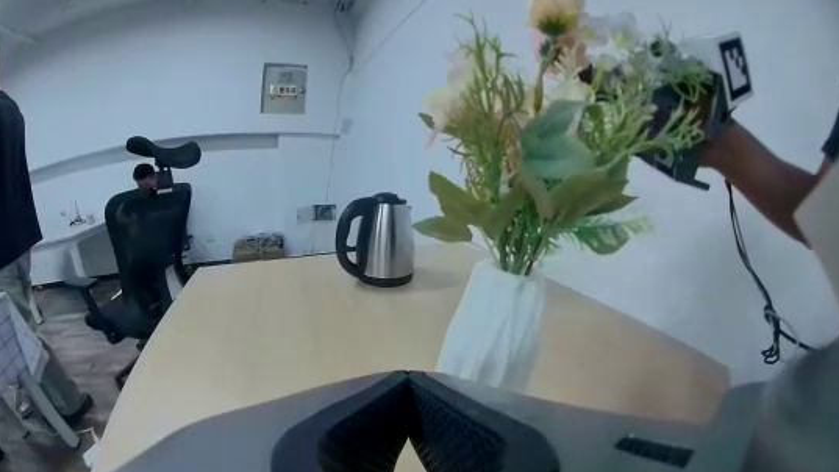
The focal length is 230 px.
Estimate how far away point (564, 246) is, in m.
0.613
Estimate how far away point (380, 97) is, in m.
1.559
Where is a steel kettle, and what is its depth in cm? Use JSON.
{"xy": [385, 241], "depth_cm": 54.8}
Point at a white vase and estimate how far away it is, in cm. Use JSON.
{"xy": [492, 336], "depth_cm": 12.1}
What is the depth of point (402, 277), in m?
0.580
